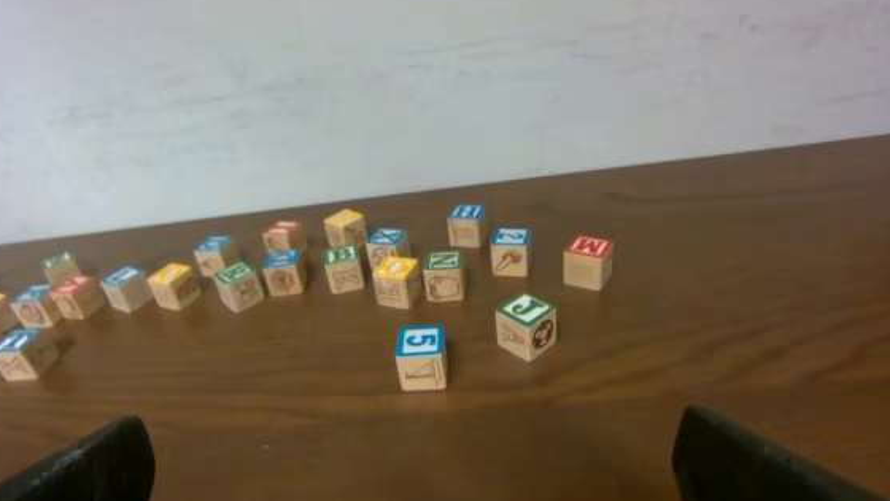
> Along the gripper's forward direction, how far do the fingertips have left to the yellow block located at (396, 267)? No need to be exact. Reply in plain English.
Along where the gripper points, the separation between its tips and the yellow block located at (396, 267) is 12 inches.
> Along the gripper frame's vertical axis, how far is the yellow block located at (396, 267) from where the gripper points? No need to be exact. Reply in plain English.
The up/down move of the end effector in its own frame that lines it up with the yellow block located at (396, 267) is 4 inches down.
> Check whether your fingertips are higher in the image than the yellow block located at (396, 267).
No.
